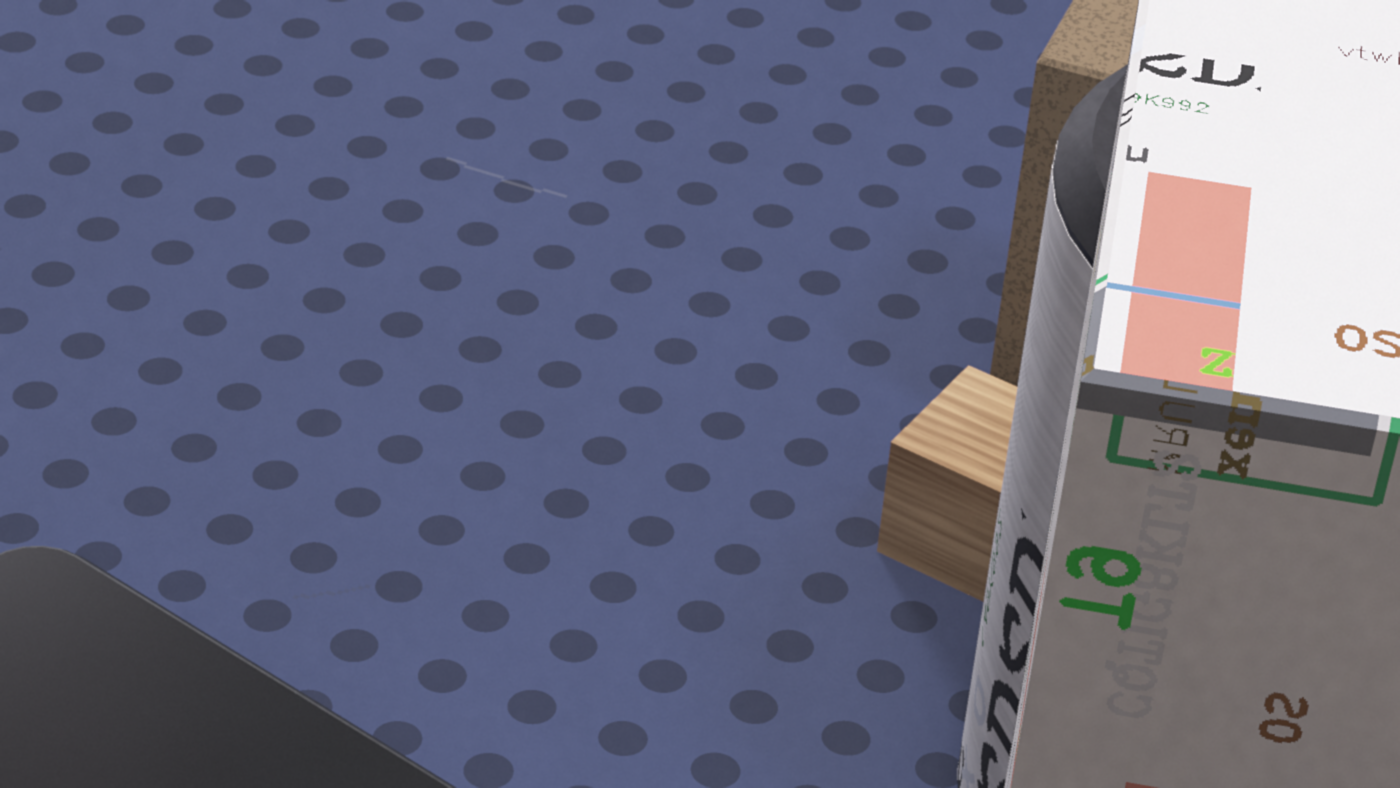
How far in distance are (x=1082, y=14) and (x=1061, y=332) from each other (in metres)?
0.11

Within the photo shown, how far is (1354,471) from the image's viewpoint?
0.24m

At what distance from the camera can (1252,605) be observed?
0.810 ft

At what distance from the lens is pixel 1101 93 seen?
0.39 metres

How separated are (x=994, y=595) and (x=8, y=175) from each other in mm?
213

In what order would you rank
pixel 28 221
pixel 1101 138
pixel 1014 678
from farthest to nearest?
pixel 28 221 → pixel 1014 678 → pixel 1101 138

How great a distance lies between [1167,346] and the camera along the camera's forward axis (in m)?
0.24

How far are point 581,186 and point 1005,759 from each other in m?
0.17

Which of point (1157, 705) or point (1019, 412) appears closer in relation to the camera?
point (1157, 705)

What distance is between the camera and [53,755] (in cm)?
43.6

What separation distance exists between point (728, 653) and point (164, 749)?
0.08 m

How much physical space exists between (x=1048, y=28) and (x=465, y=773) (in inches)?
8.75

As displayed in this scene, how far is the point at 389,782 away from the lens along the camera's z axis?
43.6cm

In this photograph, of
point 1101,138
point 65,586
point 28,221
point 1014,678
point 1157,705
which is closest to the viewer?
point 1157,705

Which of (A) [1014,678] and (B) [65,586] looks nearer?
(A) [1014,678]

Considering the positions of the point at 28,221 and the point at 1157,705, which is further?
the point at 28,221

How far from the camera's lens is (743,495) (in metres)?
0.50

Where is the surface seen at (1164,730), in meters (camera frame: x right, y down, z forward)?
(0.036, 0.026, 0.256)

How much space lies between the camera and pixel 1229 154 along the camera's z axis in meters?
0.26

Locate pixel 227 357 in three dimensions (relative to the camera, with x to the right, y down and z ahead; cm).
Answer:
(-7.5, -0.6, 51.8)

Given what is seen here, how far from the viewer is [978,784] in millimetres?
432

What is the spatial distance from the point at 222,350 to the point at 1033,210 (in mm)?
131

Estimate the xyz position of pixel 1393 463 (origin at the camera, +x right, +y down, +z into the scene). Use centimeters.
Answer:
(5.0, 0.5, 23.6)
